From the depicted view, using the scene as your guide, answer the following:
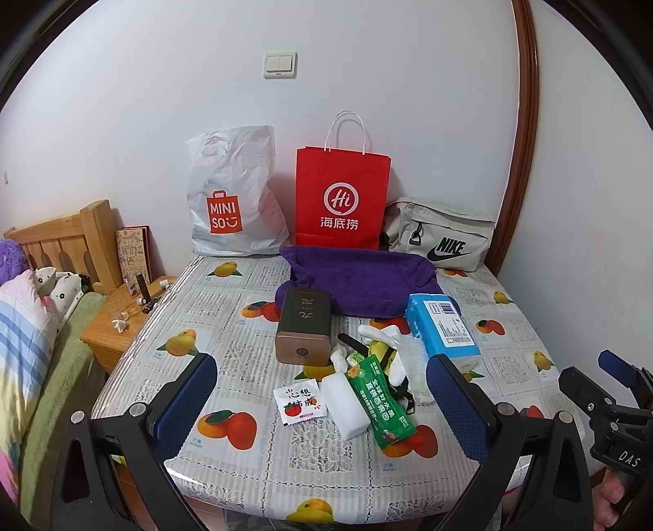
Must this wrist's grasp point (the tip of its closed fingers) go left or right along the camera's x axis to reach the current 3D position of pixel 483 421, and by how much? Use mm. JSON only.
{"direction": "right", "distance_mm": 52}

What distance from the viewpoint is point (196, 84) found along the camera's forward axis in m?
0.49

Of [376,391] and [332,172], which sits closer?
[376,391]

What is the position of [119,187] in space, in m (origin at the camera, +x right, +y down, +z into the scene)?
(-0.742, -0.353, 0.640)

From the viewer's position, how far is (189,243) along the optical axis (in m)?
0.78

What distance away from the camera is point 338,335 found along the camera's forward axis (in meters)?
0.41

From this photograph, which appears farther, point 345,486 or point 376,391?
point 376,391

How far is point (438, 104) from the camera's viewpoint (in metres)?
0.54

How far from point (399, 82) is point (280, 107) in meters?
0.35

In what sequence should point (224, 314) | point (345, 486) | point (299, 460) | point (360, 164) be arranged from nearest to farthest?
point (345, 486) → point (299, 460) → point (224, 314) → point (360, 164)

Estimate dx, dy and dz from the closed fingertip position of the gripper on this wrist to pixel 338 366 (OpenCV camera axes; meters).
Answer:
(0.025, 0.087, 0.225)

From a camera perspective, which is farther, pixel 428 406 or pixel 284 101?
pixel 284 101

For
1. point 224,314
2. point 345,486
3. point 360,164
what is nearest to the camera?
point 345,486

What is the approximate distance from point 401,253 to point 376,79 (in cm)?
50.9

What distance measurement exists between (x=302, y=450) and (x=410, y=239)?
57.1 centimetres

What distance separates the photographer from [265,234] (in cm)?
59.9

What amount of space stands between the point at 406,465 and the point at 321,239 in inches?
21.93

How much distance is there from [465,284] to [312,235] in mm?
450

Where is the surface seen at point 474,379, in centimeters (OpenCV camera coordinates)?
(26.9, 16.9, 35.9)

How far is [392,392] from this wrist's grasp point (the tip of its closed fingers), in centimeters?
22.6

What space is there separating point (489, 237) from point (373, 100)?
0.53 meters

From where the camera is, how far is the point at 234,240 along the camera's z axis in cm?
57.9

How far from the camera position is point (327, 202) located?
604 mm

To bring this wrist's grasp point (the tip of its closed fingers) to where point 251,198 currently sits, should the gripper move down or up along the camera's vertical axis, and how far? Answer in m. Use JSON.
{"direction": "up", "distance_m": 0.224}

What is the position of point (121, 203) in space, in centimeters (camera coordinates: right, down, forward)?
(-74.9, -30.0, 67.5)

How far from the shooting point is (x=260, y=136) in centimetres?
46.4

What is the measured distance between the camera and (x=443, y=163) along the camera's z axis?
0.65 meters
